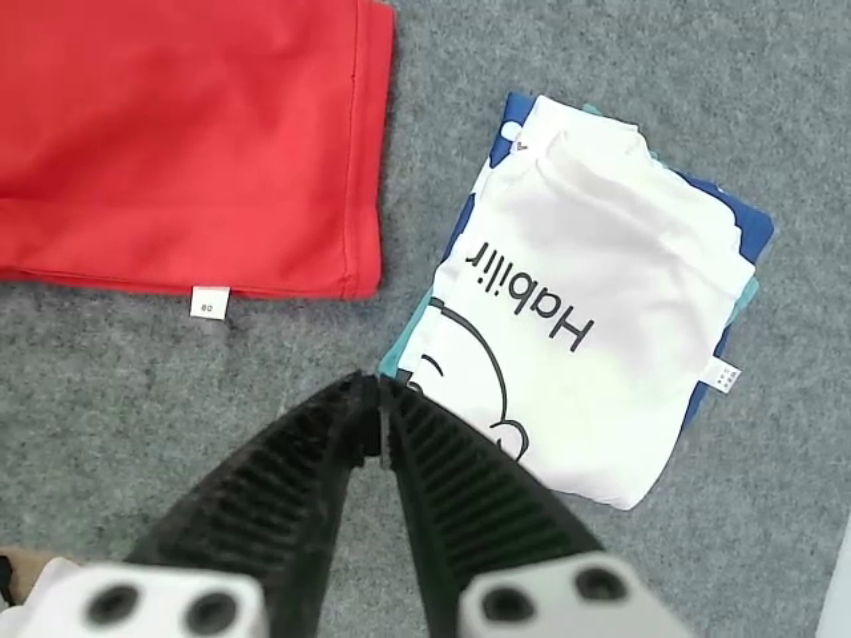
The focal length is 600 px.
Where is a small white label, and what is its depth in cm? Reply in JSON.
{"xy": [208, 299], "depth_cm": 26.7}
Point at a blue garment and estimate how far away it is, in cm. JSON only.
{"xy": [754, 225], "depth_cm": 34.5}
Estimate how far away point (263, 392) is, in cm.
29.4
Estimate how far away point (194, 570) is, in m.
0.080
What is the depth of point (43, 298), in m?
0.263
